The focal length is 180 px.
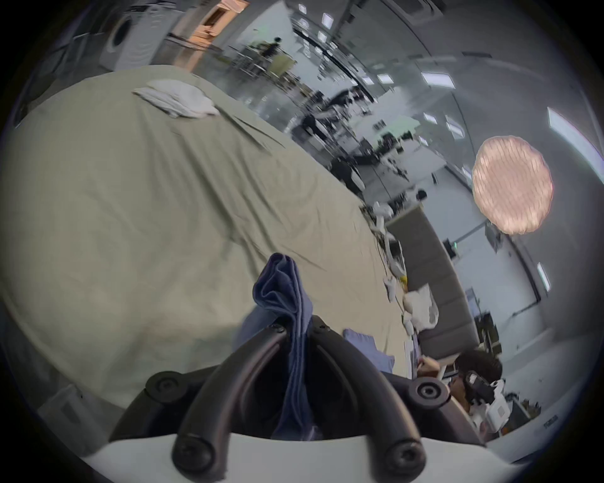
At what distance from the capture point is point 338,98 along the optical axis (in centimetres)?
331.7

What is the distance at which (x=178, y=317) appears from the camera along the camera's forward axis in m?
0.20

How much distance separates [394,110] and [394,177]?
361.4 centimetres

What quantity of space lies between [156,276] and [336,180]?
1.13 metres

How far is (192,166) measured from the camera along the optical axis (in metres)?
0.34

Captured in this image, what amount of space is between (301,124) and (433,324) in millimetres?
4122

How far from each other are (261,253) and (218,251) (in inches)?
3.77

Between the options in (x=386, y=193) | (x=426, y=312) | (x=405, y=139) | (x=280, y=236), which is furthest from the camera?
(x=386, y=193)

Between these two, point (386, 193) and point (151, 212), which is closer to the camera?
point (151, 212)

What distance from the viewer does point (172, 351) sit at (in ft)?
0.55

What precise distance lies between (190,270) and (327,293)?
13.51 inches

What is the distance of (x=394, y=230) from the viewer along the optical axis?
1.31m

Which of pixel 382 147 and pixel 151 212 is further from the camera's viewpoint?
pixel 382 147

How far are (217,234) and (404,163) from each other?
148.40 inches

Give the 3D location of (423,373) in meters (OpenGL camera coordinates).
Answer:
(0.574, -0.622, -0.563)

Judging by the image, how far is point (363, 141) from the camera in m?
3.21

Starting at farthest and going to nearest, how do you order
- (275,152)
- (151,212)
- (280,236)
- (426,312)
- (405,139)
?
(405,139) > (426,312) > (275,152) > (280,236) > (151,212)

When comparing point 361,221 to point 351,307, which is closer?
point 351,307

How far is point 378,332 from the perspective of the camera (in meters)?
0.56

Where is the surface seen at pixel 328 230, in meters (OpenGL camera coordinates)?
(0.096, 0.046, -0.654)

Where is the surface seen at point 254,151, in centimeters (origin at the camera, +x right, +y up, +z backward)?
(-17.0, 31.8, -56.0)

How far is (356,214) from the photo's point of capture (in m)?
1.02

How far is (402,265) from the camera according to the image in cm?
101.7
